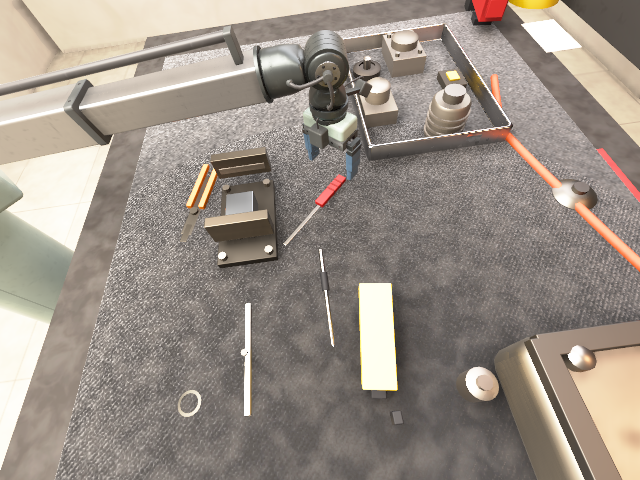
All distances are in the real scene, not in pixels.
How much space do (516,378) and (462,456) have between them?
14.7cm

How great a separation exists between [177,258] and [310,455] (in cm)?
47.6

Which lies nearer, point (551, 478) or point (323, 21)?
point (551, 478)

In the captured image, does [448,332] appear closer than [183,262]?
Yes

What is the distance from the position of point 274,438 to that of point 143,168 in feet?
2.470

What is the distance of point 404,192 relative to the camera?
0.736 m

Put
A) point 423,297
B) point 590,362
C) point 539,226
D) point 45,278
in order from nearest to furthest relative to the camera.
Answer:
1. point 590,362
2. point 423,297
3. point 539,226
4. point 45,278

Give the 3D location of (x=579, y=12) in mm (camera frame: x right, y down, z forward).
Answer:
(953, -836, 1133)

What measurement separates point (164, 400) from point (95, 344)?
19.6cm

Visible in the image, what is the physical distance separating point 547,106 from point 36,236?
62.69 inches

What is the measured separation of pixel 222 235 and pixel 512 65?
1000 mm

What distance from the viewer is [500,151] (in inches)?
30.54

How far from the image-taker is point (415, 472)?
1.534 ft

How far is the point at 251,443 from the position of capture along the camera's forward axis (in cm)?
50.4

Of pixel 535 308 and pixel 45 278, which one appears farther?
pixel 45 278

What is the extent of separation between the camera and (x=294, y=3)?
2726 millimetres

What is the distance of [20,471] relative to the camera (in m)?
0.520

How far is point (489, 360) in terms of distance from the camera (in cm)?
53.7

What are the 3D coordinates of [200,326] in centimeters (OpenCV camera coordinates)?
(-23.7, 17.2, 61.2)

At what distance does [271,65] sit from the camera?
0.460 metres

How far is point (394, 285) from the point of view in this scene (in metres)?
0.621

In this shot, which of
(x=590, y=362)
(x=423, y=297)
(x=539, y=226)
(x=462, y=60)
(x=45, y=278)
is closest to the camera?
(x=590, y=362)

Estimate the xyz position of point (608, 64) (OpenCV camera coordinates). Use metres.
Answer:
(1.957, -1.191, 2.092)
